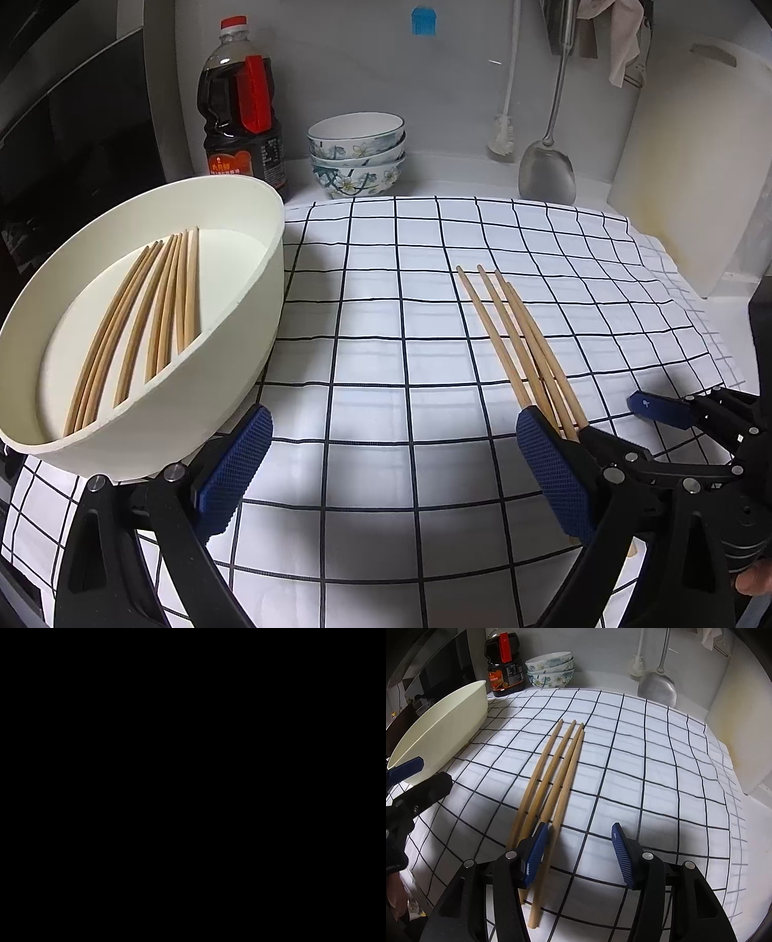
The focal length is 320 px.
| sensor-to-pixel (342,209) distance | 33.0 cm |
| the brush at (505,130) range from camera | 37.8 cm |
| distance from camera to the steel spatula at (547,166) | 34.4 cm |
| depth at the dark sauce bottle at (243,114) | 28.2 cm |
| 3D dist the steel spatula at (547,166) to the dark sauce bottle at (243,114) | 38.1 cm |
| which nearer the cream bowl at (230,367) vs pixel (169,112) | the cream bowl at (230,367) |
| pixel (382,321) vs pixel (560,561) closest | pixel (560,561) |
